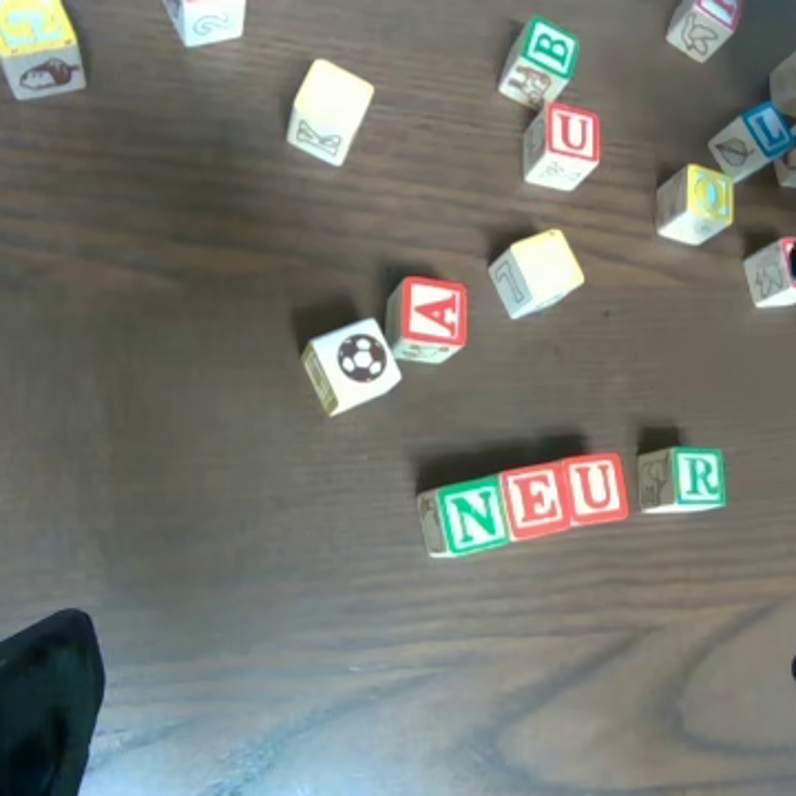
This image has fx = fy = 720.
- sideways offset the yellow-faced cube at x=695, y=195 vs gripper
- right: 13.5 cm
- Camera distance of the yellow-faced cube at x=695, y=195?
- 38.4 cm
